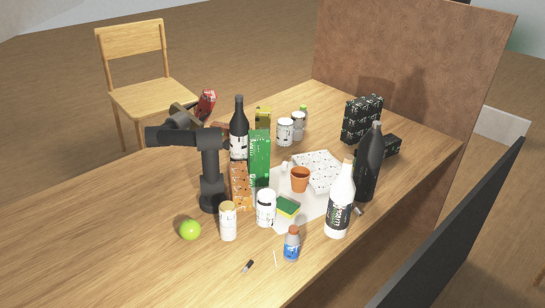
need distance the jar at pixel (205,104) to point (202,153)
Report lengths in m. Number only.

0.31

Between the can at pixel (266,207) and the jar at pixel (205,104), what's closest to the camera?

can

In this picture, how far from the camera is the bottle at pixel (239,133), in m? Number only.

1.45

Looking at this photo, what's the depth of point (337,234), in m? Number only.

1.25

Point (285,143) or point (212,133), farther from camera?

point (285,143)

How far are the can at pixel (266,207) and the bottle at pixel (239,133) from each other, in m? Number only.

0.35

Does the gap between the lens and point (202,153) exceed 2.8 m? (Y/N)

N

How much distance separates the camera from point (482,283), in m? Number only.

1.91

